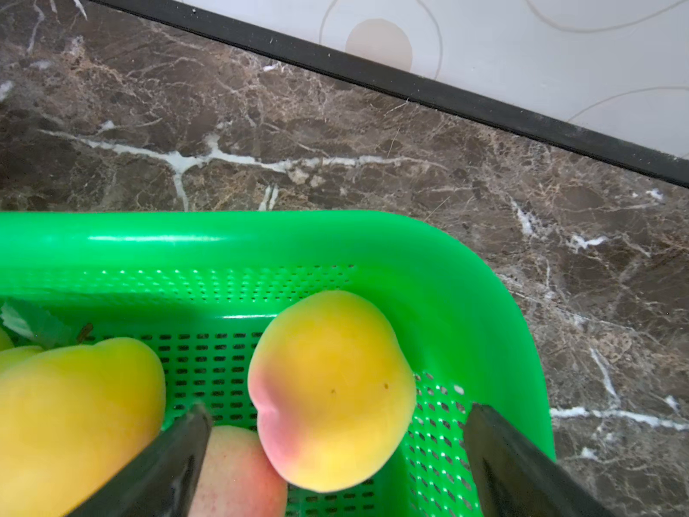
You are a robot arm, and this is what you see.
is the yellow peach at column 330, row 389 nearer to camera compared to pixel column 67, row 316
Reply YES or NO.
YES.
What is the distance between the camera and the green basket at column 195, row 237 (cm)?
10.2 cm.
Which of the two, pixel column 484, row 306 or pixel column 526, row 180, is further from the camera?
Pixel column 526, row 180.
Which has the lower depth value, pixel column 671, row 379 or pixel column 43, row 420?
Pixel column 43, row 420.
What distance is there between the green basket at column 195, row 237 and the yellow peach at column 330, row 389 (cm)?
7.3 cm.
what is distance between pixel column 484, row 306 and pixel column 67, row 316
Answer in cm.
21.5 cm.
